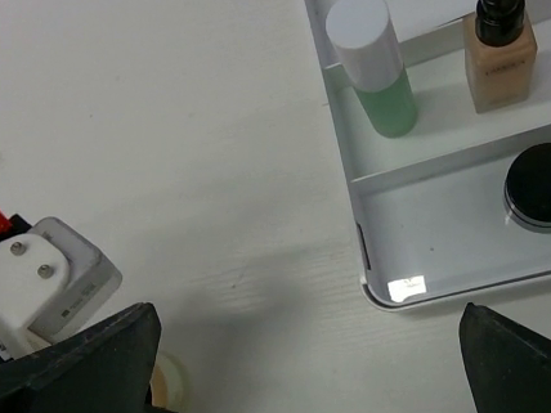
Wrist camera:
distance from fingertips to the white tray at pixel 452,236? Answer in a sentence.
The white tray at pixel 452,236 is located 0.193 meters from the end effector's fingertips.
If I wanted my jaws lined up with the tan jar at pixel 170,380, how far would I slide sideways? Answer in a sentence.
In the left-right direction, the tan jar at pixel 170,380 is displaced from the claw by 0.097 meters to the left.
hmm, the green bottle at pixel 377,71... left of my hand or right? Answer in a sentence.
With the gripper as reference, the green bottle at pixel 377,71 sits to the right.
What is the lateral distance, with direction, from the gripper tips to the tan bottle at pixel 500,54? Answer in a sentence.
Seen from the wrist camera, the tan bottle at pixel 500,54 is offset from the fingertips by 0.099 meters to the right.
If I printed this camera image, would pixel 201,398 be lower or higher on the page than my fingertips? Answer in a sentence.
Pixel 201,398 is lower in the camera image.
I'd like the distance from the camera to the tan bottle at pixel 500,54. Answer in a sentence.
In this image, the depth of the tan bottle at pixel 500,54 is roughly 0.261 meters.
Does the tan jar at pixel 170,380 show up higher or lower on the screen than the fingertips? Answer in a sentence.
The tan jar at pixel 170,380 is lower in the camera image.
